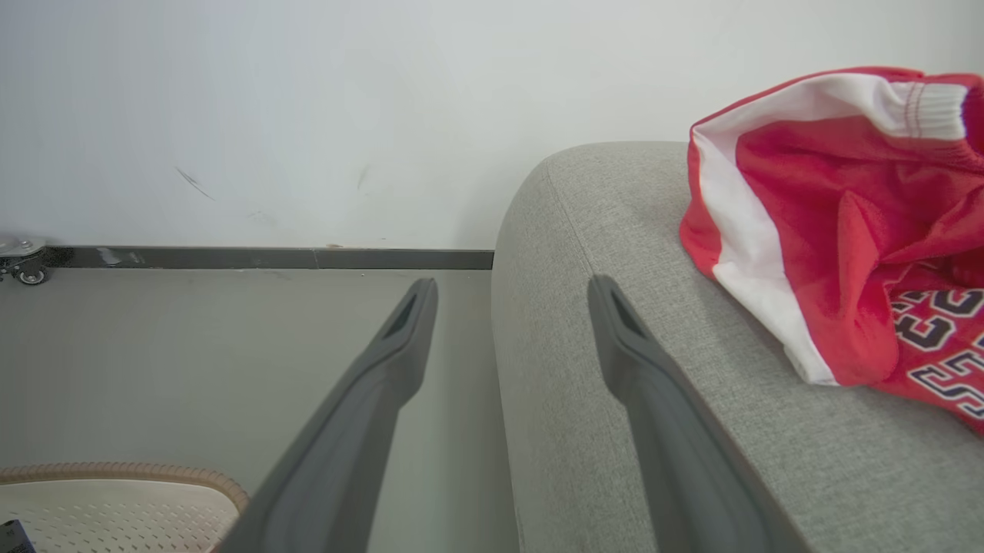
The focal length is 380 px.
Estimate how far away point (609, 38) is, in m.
0.514
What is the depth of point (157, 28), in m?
0.473
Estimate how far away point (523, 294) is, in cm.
34.3
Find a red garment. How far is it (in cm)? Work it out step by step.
Position in the image: (832, 227)
Opposite edges: (832, 72), (832, 384)
Size in the image = 384 − 72 = 312 px
True size ≈ 14.0 cm
Depth = focal length × true size / size in the image = 380 × 14.0 / 312 = 17.1 cm
